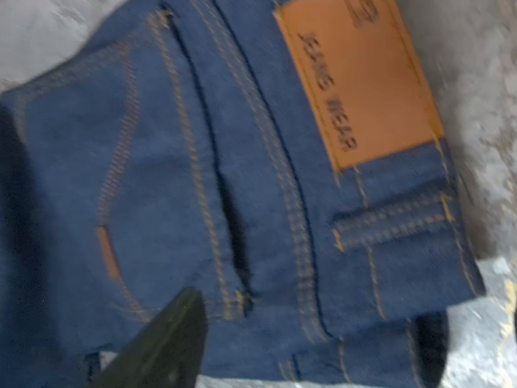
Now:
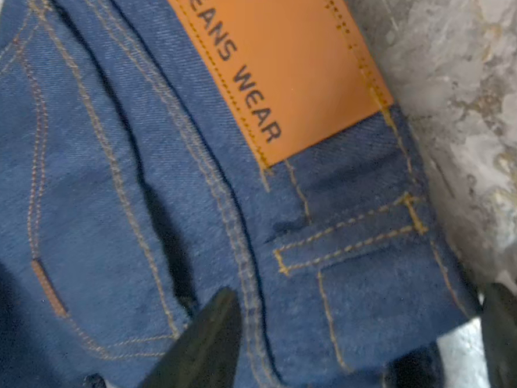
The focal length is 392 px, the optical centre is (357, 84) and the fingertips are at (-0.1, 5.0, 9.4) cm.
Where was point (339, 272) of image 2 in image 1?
[385, 248]
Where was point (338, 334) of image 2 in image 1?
[380, 292]
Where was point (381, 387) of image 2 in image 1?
[406, 335]
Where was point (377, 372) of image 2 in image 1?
[403, 324]
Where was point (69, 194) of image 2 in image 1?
[147, 174]
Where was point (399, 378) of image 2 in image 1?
[418, 331]
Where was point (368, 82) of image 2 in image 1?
[428, 120]
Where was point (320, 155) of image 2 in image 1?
[383, 164]
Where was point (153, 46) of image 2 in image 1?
[259, 69]
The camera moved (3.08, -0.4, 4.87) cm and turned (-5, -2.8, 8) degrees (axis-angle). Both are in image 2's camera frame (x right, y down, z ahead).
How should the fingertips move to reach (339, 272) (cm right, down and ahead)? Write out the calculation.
In image 1: (385, 248)
Lens distortion: small
With the camera's turn undone = (385, 248) rotated by (5, 2.8, -8) degrees = (423, 203)
Shift in x = 423 - 339 = 84 px
Pixels from centre = 423 - 357 = 66 px
Depth = (focal length × move right - pixels from centre × move ahead) / shift = (392 × 3.08 - 66 × 4.87) / 84 = (1207.36 - 321.42) / 84 = 885.94 / 84 = 10.5 cm
Right of the camera ≈ -0.5 cm
Down from the camera ≈ 4.8 cm
From the fingertips = (right, down, depth) - fingertips = (-0.5, 4.8, 10.5) - (-0.1, 5.0, 9.4) = (-0.4, -0.2, 1.1) cm
Is that point where the fingertips would close? maybe
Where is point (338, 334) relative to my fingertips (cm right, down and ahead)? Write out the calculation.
In image 1: (380, 292)
Lens distortion: small
With the camera's turn undone = (380, 292) rotated by (5, 2.8, -8) degrees = (423, 245)
Shift in y = 245 - 334 = -89 px
Pixels from centre = 245 - 84 = 161 px
Depth = (focal length × move down - pixels from centre × move ahead) / shift = (392 × (-0.4) - 161 × 4.87) / (-89) = (-156.8 - 784.07) / (-89) = -940.87 / (-89) = 10.6 cm
Right of the camera ≈ -0.5 cm
Down from the camera ≈ 6.3 cm
From the fingertips = (right, down, depth) - fingertips = (-0.5, 6.3, 10.6) - (-0.1, 5.0, 9.4) = (-0.4, 1.3, 1.2) cm
Is that point where the fingertips would close? maybe
